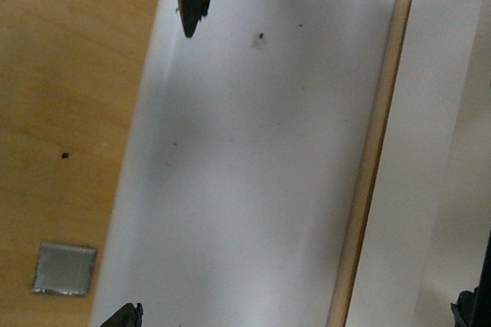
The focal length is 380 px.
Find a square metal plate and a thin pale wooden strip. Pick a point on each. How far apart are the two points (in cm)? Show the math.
Square metal plate: pixel (64, 268), depth ≈ 85.1 cm
Thin pale wooden strip: pixel (359, 225), depth ≈ 27.2 cm
Gap across the image ≈ 50.2 cm
Depth gap = 85.1 − 27.2 = 57.9 cm
Straight-line distance = √(gap across the image² + depth gap²) = √(50.2² + 57.9²) = 76.6 cm
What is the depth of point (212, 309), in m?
0.228
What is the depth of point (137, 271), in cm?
20.2
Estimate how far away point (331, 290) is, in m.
0.278
